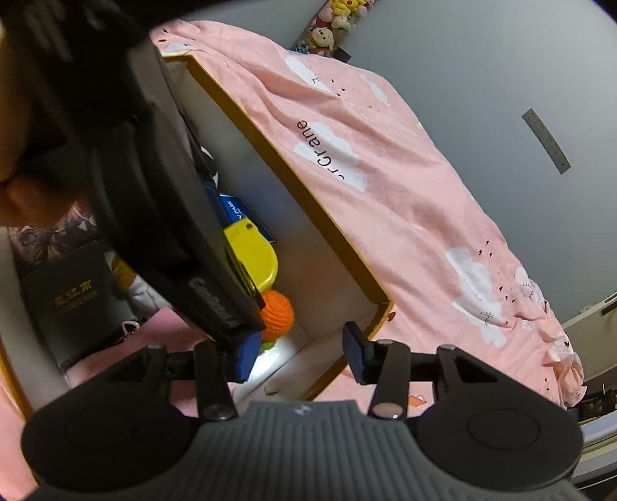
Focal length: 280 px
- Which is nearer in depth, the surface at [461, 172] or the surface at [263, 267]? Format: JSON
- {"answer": "surface at [263, 267]"}
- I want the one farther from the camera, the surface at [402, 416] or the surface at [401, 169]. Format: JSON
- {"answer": "surface at [401, 169]"}
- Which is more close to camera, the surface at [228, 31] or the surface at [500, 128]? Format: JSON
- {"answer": "surface at [228, 31]"}
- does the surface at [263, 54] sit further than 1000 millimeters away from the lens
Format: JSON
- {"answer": false}
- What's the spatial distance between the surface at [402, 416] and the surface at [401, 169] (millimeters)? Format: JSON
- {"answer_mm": 458}
